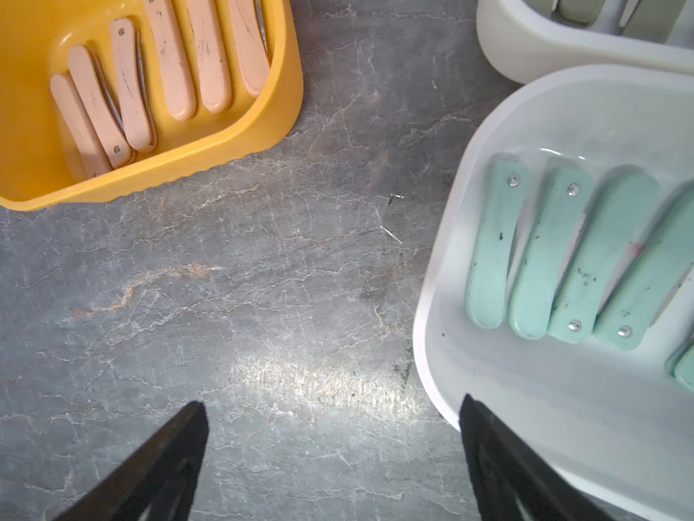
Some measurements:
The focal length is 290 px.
**Question:** the move, not forward, that aims the claw at the yellow box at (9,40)? Answer in mm. Positive means right and down.
**Answer:** (-258, -127)

**Question:** how far do I still have to push forward to be even with the yellow box
Answer in mm.
**Answer:** 214

